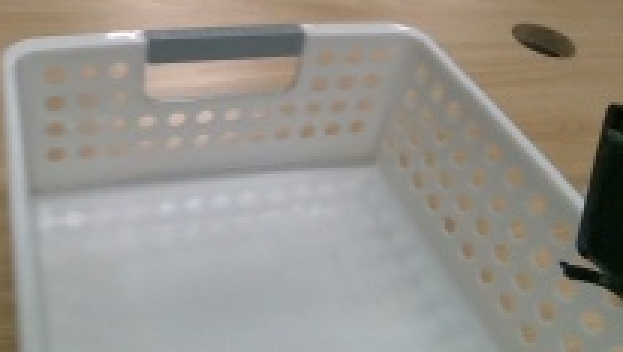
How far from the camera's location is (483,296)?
1.049 ft

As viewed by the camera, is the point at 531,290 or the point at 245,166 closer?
the point at 531,290

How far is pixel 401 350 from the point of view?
301 millimetres

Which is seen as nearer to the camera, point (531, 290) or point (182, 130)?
point (531, 290)

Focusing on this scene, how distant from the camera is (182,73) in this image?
1.332 ft

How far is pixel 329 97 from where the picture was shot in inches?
13.79

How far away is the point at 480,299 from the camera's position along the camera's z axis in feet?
1.053

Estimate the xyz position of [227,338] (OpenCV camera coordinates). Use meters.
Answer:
(-0.037, 0.069, 0.283)

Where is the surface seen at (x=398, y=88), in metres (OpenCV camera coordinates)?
(0.045, -0.047, 0.357)

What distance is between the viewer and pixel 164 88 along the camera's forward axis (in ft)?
1.285

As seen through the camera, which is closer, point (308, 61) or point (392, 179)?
point (308, 61)

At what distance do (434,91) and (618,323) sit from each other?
0.421 ft

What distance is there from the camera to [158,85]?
0.392 m

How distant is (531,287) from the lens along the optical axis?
0.967ft

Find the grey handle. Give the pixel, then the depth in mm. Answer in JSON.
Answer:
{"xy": [224, 40], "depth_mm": 303}

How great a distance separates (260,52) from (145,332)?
140 mm

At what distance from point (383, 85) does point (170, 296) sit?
0.159m

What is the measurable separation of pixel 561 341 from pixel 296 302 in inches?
4.16
